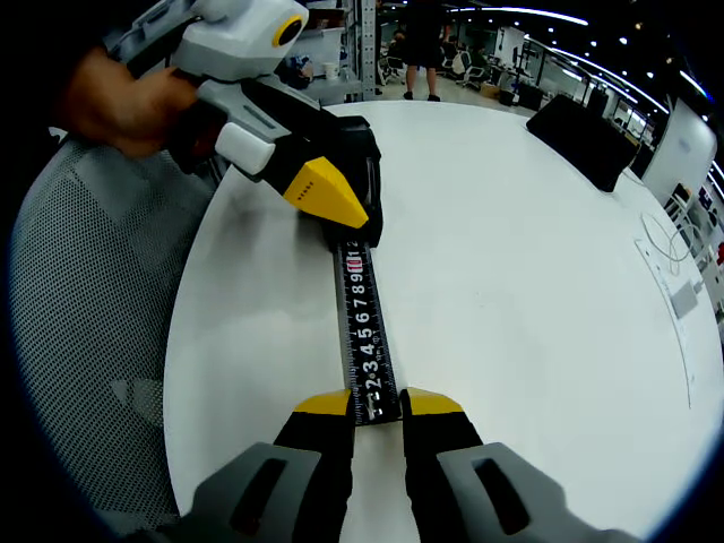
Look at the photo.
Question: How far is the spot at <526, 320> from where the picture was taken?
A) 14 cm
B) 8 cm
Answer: A

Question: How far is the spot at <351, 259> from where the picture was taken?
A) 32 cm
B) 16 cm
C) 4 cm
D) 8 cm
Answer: B

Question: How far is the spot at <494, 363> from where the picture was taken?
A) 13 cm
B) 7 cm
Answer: A

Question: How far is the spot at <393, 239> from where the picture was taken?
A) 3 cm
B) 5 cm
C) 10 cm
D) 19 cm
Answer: D

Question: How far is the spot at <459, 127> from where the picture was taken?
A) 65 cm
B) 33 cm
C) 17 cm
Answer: B

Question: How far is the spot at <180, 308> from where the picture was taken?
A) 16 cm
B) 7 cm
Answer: A

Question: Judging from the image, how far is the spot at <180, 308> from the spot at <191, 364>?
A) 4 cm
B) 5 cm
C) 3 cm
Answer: B

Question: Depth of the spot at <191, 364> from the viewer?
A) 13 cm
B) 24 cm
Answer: A

